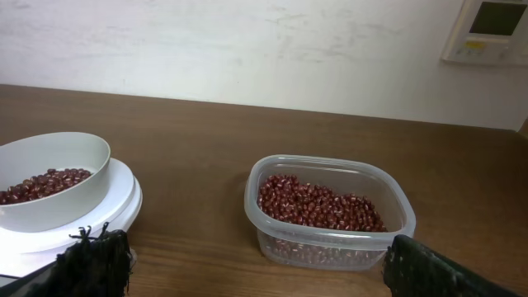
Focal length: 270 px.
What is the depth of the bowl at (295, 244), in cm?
24.6
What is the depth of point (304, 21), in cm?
52.8
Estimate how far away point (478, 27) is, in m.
0.51
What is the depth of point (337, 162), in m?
0.32
